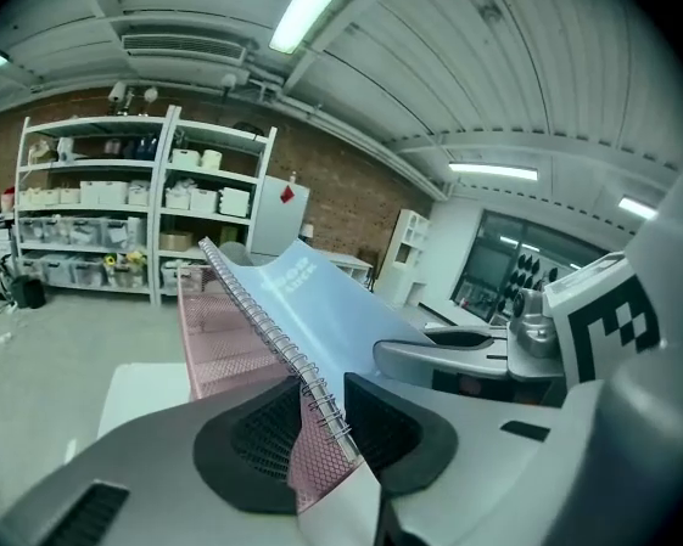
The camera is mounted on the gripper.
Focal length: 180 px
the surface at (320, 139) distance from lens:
7.9 feet
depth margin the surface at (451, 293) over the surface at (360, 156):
3.1 feet
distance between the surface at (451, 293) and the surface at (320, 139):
12.6 feet
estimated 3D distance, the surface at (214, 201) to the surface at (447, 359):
6.9 feet
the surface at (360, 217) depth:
10.7 feet
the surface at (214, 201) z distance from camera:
5.0 feet
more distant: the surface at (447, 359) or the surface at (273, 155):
the surface at (273, 155)
